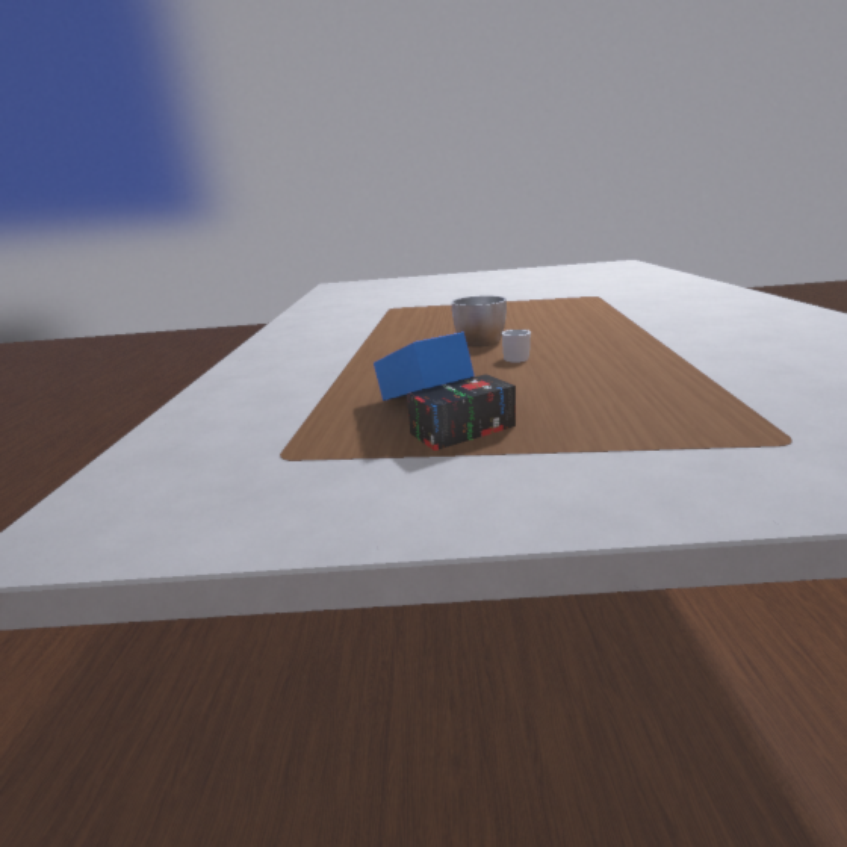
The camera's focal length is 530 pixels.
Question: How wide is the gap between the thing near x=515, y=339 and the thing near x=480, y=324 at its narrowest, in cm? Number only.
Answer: 4.7

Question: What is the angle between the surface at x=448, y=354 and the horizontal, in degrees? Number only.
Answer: 68

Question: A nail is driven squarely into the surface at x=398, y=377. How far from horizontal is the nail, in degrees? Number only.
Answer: 0

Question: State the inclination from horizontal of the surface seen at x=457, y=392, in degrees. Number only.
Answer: 1

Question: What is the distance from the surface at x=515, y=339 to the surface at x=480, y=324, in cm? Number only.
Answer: 8.0

